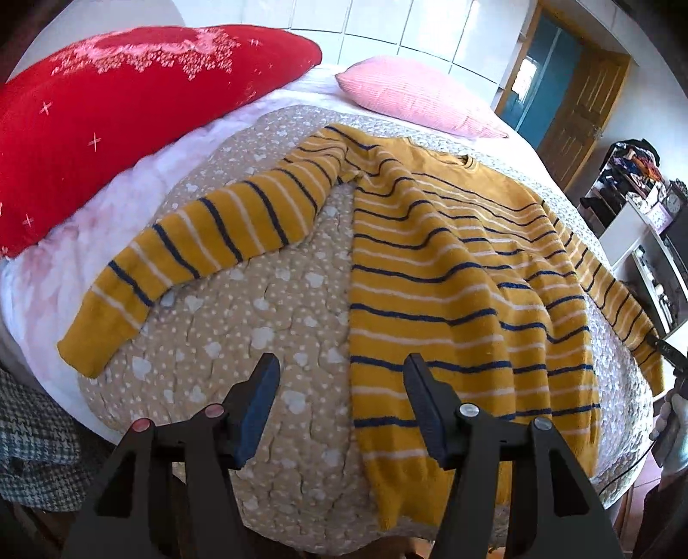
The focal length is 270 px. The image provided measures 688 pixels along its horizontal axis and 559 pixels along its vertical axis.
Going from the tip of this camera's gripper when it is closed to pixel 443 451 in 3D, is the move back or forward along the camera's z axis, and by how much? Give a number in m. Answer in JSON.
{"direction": "back", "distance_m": 0.068}

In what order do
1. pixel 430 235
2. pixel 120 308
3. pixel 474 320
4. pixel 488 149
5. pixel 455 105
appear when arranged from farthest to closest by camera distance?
pixel 488 149 > pixel 455 105 > pixel 430 235 > pixel 474 320 > pixel 120 308

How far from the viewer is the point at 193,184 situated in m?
0.250

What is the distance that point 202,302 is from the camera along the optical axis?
16.9 cm

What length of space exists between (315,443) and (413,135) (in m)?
0.547

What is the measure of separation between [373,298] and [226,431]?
5.98 inches

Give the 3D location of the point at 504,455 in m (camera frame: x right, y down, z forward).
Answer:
(0.050, 0.051, 0.058)

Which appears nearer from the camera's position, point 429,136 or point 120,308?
point 120,308

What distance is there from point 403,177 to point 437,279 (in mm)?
143

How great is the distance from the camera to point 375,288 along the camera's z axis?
0.209m

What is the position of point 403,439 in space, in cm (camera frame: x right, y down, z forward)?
(3.7, 9.2, 14.1)

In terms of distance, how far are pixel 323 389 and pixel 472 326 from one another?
121 millimetres

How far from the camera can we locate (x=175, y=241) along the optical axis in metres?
0.172

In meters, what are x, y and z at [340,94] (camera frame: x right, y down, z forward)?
(-0.004, -0.530, 0.583)

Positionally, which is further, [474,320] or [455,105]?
[455,105]

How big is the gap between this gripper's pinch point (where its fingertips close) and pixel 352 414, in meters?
0.044

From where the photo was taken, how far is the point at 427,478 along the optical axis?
0.416 feet

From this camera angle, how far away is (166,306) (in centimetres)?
16.1

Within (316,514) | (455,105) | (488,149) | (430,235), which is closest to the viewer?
(316,514)

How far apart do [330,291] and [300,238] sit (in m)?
0.060

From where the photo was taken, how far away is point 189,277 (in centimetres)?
17.8

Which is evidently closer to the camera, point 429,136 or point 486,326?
point 486,326

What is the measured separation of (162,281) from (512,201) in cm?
48.4

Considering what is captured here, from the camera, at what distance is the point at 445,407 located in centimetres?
7.7

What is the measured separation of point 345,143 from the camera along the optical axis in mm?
342

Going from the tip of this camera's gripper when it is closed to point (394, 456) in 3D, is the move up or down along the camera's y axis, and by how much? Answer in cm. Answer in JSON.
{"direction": "down", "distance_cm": 6.5}

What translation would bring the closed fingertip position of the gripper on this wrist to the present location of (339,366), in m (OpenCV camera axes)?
(-0.001, 0.015, 0.034)
